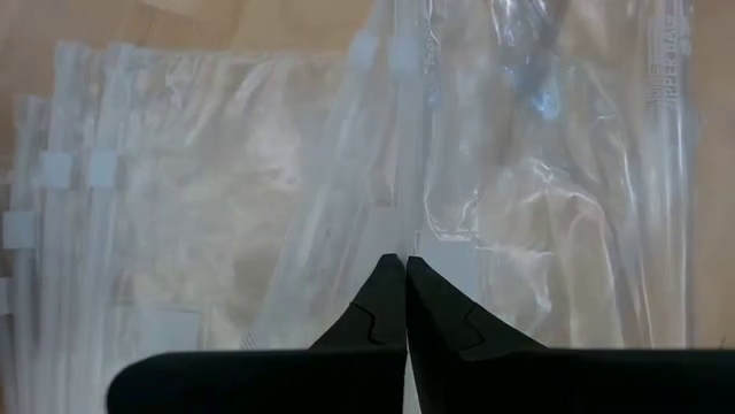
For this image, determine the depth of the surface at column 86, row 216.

I'd say 14.5 centimetres.

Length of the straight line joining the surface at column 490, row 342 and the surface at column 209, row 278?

~11.9 centimetres

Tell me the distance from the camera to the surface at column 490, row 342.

The camera is 6.0 centimetres from the surface at column 490, row 342.

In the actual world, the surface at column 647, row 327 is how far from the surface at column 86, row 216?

Roughly 23.4 centimetres in a straight line.

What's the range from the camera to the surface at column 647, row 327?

Roughly 15.6 centimetres.

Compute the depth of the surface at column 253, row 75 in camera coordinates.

Close to 15.3 centimetres.

